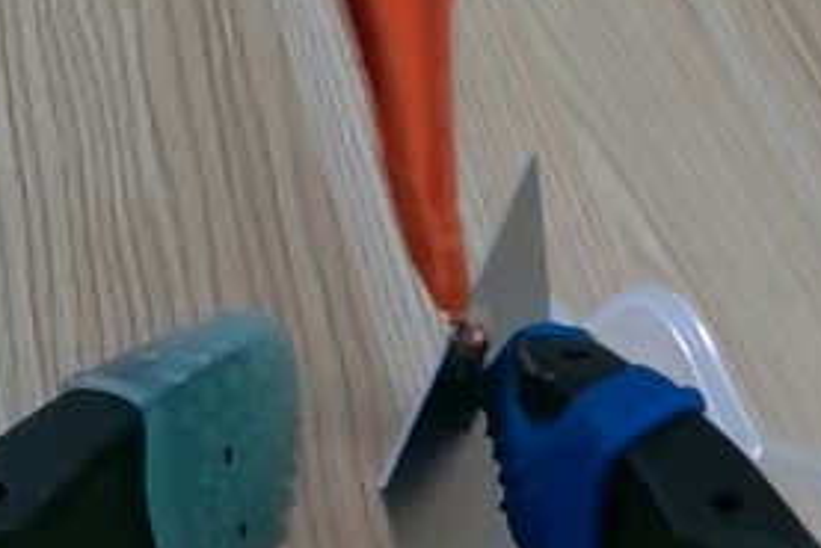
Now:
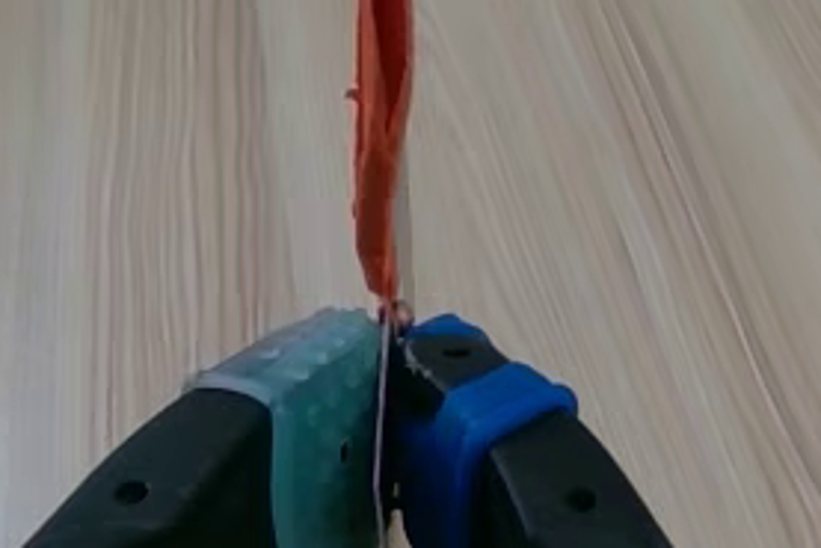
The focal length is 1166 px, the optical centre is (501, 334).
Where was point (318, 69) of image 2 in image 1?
out of view
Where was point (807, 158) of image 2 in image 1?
out of view
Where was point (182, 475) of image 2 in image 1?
on the gripper
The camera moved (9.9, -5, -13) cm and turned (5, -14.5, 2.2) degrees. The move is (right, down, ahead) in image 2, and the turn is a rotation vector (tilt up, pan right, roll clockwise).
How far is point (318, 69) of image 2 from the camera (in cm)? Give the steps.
Match in image 1: out of view, so can't triangulate
Estimated depth ≈ 55.7 cm
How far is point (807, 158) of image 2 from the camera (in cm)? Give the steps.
Match in image 1: out of view, so can't triangulate
Estimated depth ≈ 54.1 cm
